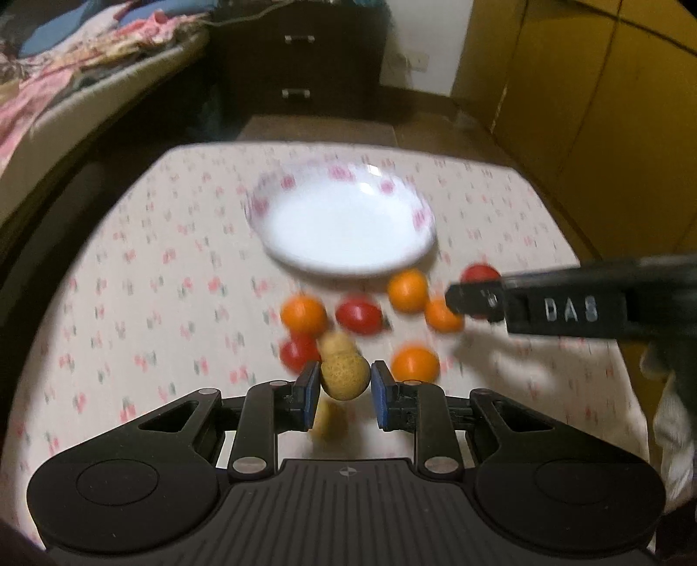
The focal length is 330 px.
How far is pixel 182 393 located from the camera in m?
0.204

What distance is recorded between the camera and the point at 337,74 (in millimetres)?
902

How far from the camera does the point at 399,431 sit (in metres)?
0.207

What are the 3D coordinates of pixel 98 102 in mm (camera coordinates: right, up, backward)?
(-345, 264, -295)

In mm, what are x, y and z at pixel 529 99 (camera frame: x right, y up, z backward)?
(601, 627, -796)

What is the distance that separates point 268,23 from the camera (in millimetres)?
727

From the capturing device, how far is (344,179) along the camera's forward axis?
1.206 ft

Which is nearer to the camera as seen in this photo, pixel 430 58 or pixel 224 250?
pixel 224 250

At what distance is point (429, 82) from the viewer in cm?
128.2

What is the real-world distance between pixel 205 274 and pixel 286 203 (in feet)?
0.391

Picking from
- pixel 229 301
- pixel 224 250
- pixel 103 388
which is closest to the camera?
pixel 103 388

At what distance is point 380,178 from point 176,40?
26.54 inches

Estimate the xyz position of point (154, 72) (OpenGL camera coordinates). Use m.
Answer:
(-0.369, 0.427, -0.439)

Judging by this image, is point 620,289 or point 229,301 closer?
point 620,289

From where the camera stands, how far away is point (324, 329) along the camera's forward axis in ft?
0.781

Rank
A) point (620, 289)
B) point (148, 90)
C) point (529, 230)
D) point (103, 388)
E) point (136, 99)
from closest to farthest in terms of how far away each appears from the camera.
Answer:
point (620, 289) → point (103, 388) → point (529, 230) → point (136, 99) → point (148, 90)

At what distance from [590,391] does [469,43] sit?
4.835 ft

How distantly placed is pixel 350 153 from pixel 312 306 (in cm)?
29.9

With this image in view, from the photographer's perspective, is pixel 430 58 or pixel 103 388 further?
pixel 430 58

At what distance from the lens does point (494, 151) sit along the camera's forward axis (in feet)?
3.499

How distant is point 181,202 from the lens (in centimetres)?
34.0

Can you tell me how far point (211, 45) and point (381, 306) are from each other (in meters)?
1.037

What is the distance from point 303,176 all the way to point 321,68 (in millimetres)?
798
